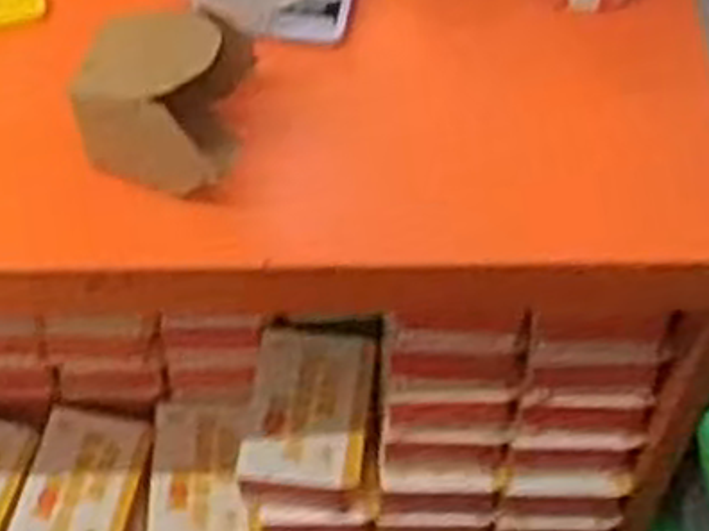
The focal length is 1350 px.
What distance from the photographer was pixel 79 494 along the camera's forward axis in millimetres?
1457

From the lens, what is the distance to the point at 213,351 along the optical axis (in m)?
1.48

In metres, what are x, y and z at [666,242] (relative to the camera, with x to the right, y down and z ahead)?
(0.260, -0.020, 1.159)

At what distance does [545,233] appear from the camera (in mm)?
1225

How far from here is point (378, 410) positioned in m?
1.38

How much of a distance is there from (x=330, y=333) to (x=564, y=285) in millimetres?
285

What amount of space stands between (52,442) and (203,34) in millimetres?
688

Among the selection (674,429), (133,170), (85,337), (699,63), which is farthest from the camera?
(85,337)

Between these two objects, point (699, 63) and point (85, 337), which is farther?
point (85, 337)

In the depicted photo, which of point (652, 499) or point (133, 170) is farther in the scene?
point (652, 499)

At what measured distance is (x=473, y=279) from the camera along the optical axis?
1.30 m

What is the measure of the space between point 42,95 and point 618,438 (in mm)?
638

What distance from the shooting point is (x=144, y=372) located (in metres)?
1.50

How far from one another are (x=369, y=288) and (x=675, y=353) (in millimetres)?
304

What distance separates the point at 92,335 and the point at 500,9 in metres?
0.59

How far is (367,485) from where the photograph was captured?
139.4 cm

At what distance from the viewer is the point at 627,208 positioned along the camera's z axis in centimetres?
118.5

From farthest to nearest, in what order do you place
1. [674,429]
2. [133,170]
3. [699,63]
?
[674,429] > [699,63] > [133,170]

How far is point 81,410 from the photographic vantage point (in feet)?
4.97

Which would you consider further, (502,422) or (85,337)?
(85,337)

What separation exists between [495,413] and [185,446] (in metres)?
0.37

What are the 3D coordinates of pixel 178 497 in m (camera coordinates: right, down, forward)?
(-0.194, 0.255, 1.483)

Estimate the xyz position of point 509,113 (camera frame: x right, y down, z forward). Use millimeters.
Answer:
(140, -139, 1240)
